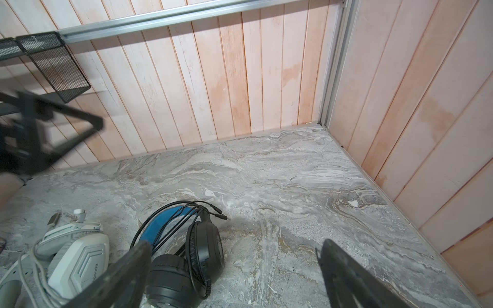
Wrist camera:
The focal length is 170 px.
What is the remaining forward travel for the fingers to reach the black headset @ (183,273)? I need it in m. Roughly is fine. 0.09 m
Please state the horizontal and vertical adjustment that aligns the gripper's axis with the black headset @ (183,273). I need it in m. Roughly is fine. Left 0.07 m / down 0.17 m
